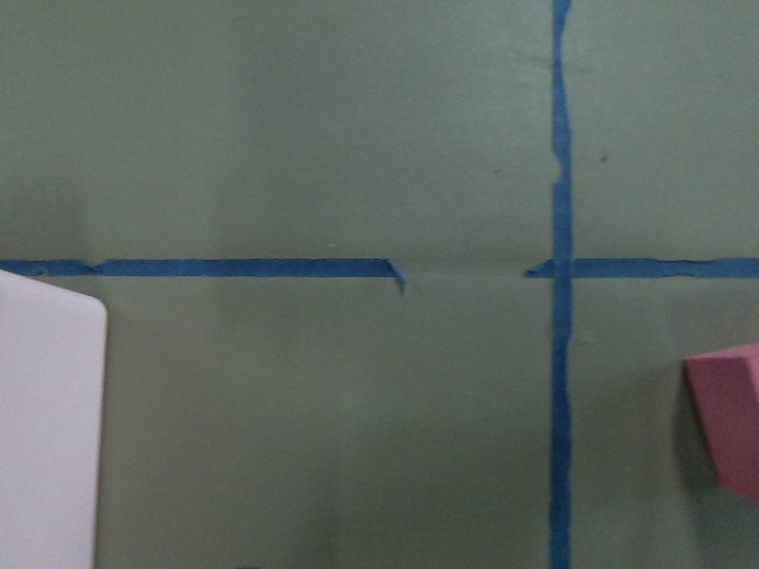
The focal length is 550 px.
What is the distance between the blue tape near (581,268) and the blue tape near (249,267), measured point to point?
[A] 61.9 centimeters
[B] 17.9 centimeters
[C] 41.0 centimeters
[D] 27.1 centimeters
[B] 17.9 centimeters
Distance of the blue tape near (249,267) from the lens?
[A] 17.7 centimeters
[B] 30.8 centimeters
[B] 30.8 centimeters
